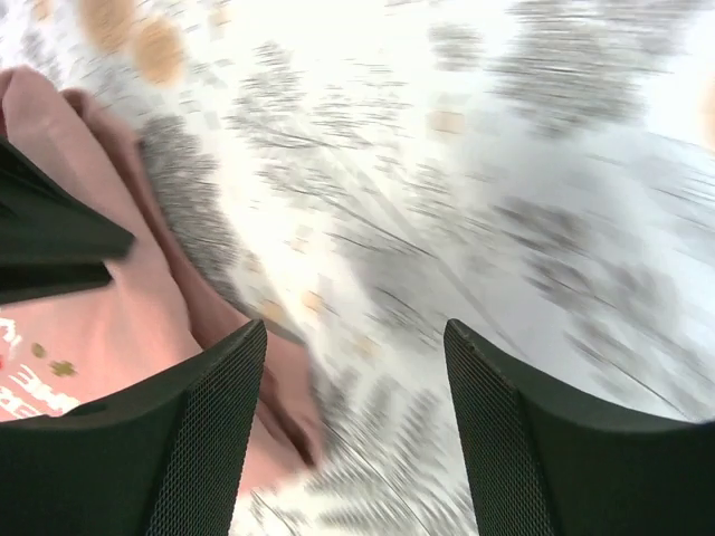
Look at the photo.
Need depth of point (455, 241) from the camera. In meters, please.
roughly 0.173 meters
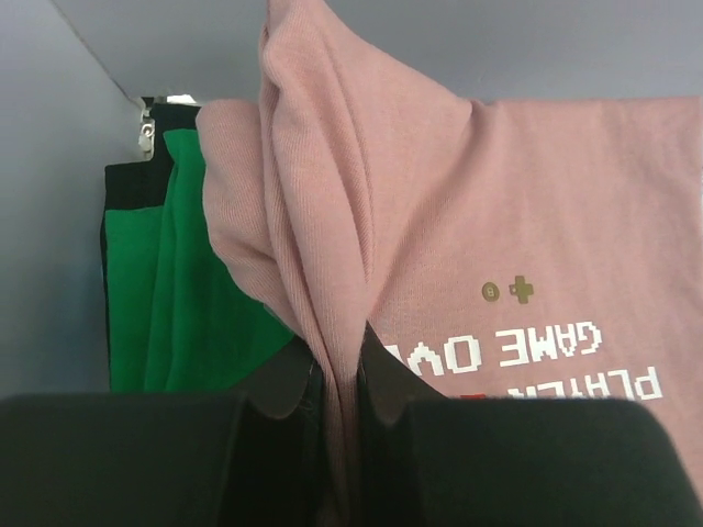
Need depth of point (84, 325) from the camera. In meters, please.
roughly 0.217 meters
